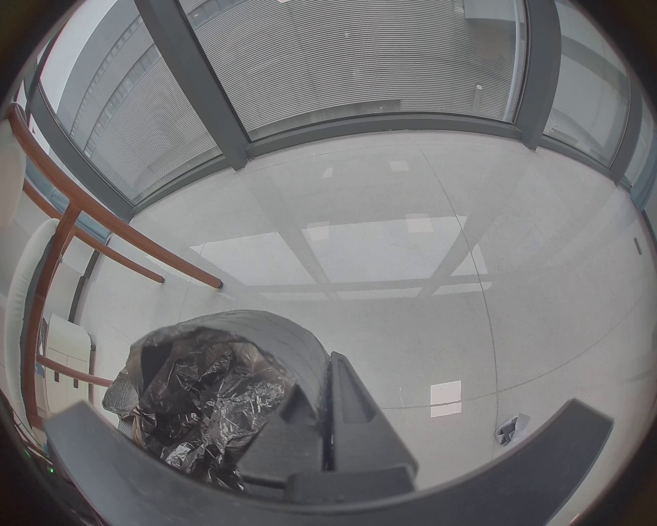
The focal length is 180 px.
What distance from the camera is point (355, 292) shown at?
35.8cm

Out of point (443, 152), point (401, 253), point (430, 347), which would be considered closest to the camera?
point (430, 347)

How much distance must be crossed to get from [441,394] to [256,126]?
1173 mm

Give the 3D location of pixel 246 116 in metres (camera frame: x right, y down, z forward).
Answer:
(-0.400, -0.712, 0.665)

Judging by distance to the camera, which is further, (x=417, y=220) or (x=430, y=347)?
(x=417, y=220)

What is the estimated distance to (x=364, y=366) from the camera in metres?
0.289

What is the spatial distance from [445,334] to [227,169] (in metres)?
1.138

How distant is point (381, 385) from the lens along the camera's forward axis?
0.871ft

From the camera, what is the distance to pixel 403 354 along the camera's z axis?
28.1cm

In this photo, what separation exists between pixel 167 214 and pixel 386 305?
121.9cm

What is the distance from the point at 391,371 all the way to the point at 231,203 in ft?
2.444

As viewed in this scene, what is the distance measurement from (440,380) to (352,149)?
0.752m

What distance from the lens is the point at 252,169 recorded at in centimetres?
72.4

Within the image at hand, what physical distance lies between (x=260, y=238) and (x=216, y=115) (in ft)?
2.056

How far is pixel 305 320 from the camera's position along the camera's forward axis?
0.355 meters

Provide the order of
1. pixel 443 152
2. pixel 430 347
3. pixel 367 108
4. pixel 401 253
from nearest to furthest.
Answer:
1. pixel 430 347
2. pixel 401 253
3. pixel 443 152
4. pixel 367 108

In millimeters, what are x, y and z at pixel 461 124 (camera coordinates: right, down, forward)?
(599, -615, 539)

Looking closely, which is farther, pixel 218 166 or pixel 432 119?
pixel 218 166

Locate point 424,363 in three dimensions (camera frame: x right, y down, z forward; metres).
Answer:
(0.173, 0.179, 0.265)

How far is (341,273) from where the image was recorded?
0.385 metres

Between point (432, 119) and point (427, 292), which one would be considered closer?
point (427, 292)

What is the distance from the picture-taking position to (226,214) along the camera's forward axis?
60.0cm

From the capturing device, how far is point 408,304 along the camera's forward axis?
321 mm
